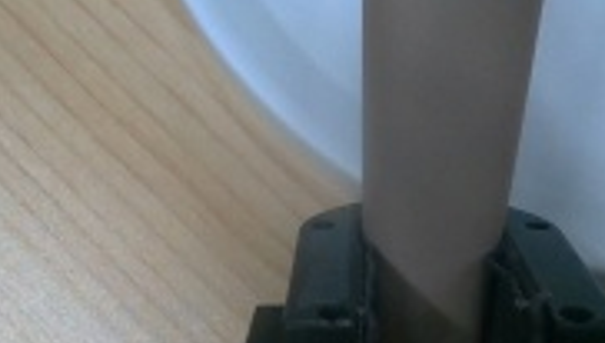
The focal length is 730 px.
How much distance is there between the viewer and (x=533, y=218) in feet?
0.309

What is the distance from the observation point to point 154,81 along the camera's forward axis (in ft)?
0.492

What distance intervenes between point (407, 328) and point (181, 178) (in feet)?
0.229

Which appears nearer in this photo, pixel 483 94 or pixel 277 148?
pixel 483 94

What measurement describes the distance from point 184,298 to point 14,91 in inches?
2.17

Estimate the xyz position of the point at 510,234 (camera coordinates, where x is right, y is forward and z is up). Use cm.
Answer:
(2.7, 9.1, -0.8)

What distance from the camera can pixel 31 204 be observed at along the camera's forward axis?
5.72 inches

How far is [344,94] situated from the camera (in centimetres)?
13.5

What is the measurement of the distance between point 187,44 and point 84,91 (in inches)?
0.89

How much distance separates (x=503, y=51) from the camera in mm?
70

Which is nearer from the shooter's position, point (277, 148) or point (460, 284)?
point (460, 284)

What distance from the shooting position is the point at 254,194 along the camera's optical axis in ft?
0.467

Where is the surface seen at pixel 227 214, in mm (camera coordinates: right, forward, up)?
(-14, 142, -9)

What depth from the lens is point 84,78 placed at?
15.1 centimetres

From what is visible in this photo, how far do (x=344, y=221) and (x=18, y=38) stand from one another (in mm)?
93

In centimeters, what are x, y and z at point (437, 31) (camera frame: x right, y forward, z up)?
(1.3, 6.9, 1.3)

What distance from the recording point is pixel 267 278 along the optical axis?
13.8cm

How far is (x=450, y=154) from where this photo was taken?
0.248 feet

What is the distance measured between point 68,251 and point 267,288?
0.130 ft

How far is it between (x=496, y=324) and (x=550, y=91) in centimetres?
6.2

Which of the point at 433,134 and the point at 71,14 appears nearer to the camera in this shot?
the point at 433,134
